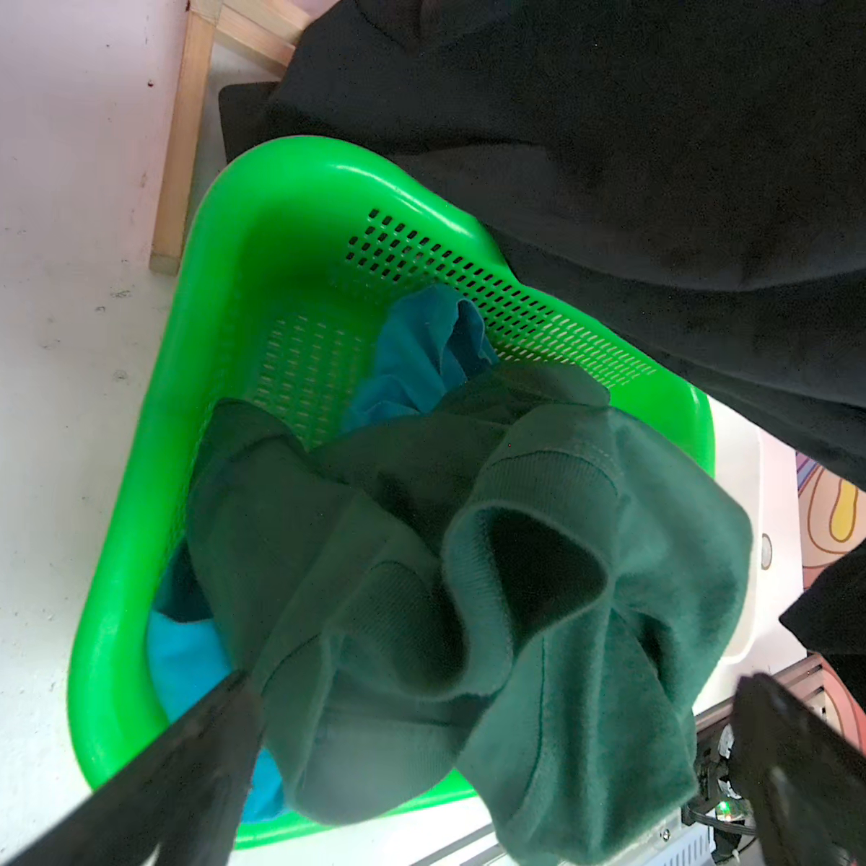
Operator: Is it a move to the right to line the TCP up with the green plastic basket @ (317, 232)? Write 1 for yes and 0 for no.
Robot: 0
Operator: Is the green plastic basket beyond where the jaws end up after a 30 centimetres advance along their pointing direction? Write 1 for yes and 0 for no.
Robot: 0
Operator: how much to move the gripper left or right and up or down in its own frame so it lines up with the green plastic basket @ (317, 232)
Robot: 8.6 centimetres to the left, then 6.0 centimetres up
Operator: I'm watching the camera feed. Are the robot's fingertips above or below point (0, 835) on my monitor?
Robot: above
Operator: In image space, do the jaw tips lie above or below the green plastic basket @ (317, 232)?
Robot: below
